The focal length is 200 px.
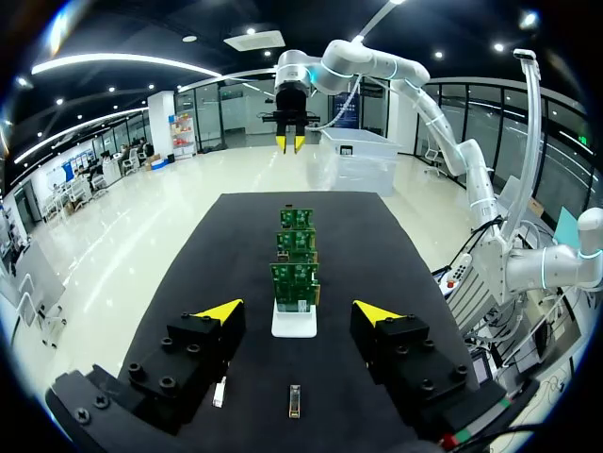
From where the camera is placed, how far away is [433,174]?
13.218 ft

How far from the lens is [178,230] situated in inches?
78.80

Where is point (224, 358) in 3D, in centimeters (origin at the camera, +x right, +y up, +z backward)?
(-3.9, -6.4, -7.9)

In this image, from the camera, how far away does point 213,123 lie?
4860mm

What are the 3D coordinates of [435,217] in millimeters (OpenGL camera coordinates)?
(1817, 170, -2290)

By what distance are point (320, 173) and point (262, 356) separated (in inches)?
117.48

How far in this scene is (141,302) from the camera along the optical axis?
1147mm

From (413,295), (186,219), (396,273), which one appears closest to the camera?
(413,295)

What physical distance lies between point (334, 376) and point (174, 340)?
0.281m

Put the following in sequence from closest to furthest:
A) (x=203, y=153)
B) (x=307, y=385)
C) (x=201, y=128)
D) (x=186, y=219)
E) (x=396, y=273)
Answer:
1. (x=307, y=385)
2. (x=396, y=273)
3. (x=186, y=219)
4. (x=201, y=128)
5. (x=203, y=153)

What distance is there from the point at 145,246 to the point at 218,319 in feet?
7.980

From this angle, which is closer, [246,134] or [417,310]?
[417,310]

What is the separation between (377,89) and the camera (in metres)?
4.218

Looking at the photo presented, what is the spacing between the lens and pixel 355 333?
10.5cm

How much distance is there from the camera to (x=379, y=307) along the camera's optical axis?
0.362 m

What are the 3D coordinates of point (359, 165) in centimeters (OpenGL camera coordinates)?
(71.8, 82.5, -239.0)

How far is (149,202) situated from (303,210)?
11.852 feet

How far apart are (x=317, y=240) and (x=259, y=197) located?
0.369 m

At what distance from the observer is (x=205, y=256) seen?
1.598 feet

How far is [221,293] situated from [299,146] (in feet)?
1.184

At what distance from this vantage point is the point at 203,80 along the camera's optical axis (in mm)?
4156

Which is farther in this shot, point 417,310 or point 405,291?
point 405,291

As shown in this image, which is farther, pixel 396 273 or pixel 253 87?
pixel 253 87
